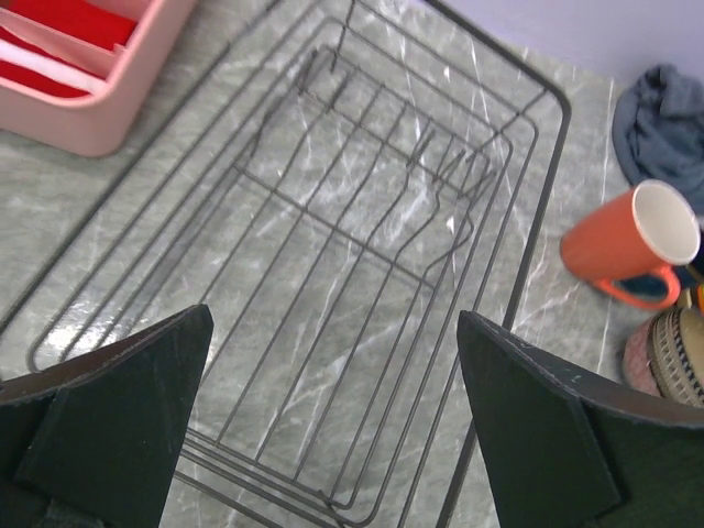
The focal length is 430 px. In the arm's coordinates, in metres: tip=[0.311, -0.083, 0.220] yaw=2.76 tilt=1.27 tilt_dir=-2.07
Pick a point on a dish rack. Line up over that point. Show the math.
Dish rack: pixel (343, 202)
Spot straight below the gripper: (250, 379)
Error right in the picture ≈ 0.071 m
Error up in the picture ≈ 0.166 m
Picture right, in the arm's axes = (cos(yaw), sin(yaw)) = (cos(2.76), sin(2.76)) = (-0.928, 0.372)
Picture up, in the arm's axes = (-sin(yaw), cos(yaw)) = (-0.372, -0.928)
Move = error right * picture right + error up * picture up = 0.071 * (-0.928, 0.372) + 0.166 * (-0.372, -0.928) = (-0.128, -0.128) m
Target = tip + move = (0.311, -0.083) + (-0.128, -0.128) = (0.183, -0.211) m
Length of the move = sqrt((-0.128)^2 + (-0.128)^2) = 0.181 m
Lined up before the move (within 0.02 m)? 0.181 >= 0.02, so no
